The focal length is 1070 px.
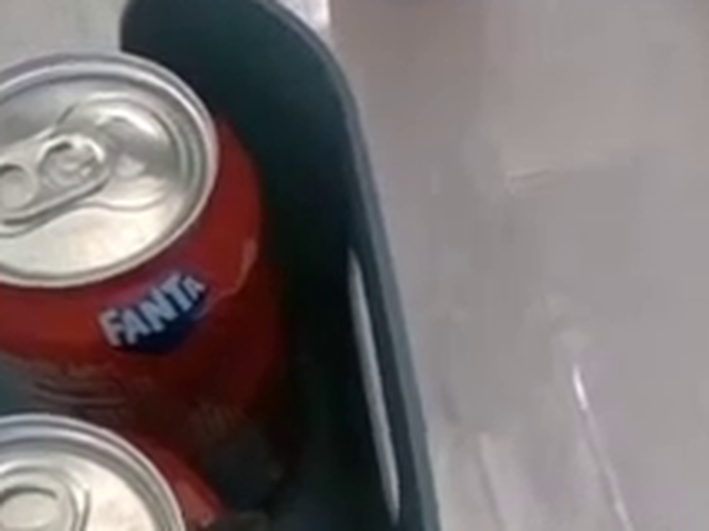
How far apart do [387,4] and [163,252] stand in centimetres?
22.9

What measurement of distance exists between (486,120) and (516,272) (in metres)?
0.062

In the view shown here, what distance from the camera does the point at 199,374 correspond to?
0.744 feet

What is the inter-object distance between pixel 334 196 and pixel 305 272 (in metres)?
0.028

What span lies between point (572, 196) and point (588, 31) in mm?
74

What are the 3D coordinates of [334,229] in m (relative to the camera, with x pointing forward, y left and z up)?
(0.246, 0.004, 0.008)

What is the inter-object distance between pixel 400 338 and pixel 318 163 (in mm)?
60

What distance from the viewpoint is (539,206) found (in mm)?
359

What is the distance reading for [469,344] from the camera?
333mm

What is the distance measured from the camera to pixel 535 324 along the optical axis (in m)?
0.335

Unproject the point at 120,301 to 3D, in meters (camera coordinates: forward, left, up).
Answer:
(0.205, 0.042, -0.007)

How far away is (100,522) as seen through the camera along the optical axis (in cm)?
17.8

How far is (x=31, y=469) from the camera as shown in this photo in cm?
18.3

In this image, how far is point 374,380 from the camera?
23.6cm

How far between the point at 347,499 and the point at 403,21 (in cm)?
18.7

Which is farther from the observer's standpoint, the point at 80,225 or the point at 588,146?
the point at 588,146

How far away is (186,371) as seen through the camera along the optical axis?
0.222m

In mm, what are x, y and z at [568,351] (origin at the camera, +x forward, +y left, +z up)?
(330, -67, -27)

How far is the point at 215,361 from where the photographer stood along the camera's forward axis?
22.7 cm
